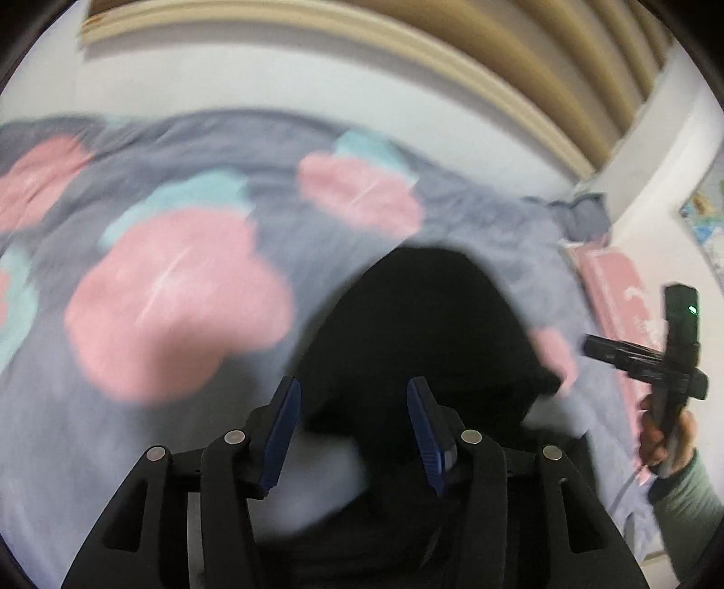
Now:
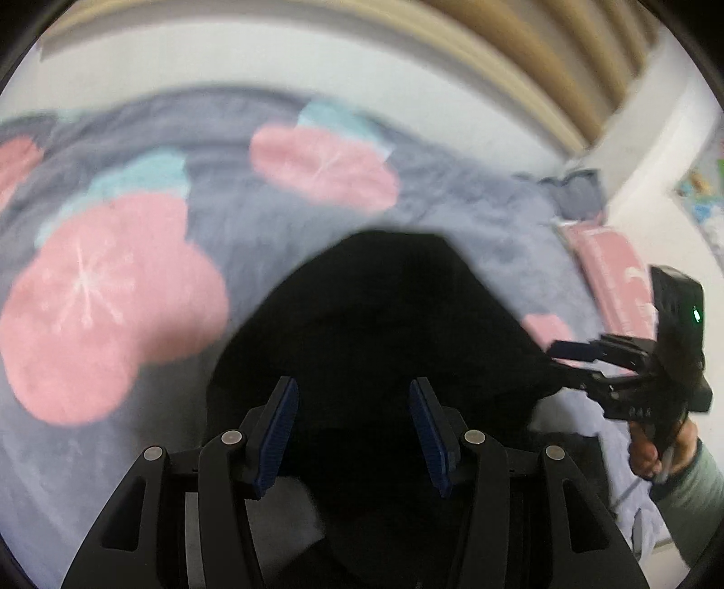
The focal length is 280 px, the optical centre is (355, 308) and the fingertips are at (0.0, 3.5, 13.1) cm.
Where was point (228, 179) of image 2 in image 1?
[284, 201]
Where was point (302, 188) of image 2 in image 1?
[345, 213]
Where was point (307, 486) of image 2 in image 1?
[354, 447]
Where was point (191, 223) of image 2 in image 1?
[260, 239]
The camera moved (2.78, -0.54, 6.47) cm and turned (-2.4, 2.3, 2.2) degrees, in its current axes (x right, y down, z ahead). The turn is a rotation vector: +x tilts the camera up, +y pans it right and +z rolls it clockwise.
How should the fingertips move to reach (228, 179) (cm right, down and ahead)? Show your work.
In image 1: (284, 201)
Lens distortion: too large to triangulate
Depth ≈ 26.2 cm
Right of the camera ≈ -14.0 cm
Down from the camera ≈ -14.3 cm
Offset = (right, down, depth) − fingertips = (-14.0, -14.3, 26.2) − (0.0, 3.5, 13.1) = (-14.0, -17.8, 13.1) cm
Between the fingers? no
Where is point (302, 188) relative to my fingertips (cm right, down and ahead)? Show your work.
In image 1: (345, 213)
Lens distortion: too large to triangulate
Depth ≈ 30.3 cm
Right of the camera ≈ -6.1 cm
Down from the camera ≈ -14.1 cm
Offset = (right, down, depth) − fingertips = (-6.1, -14.1, 30.3) − (0.0, 3.5, 13.1) = (-6.1, -17.6, 17.2) cm
Between the fingers? no
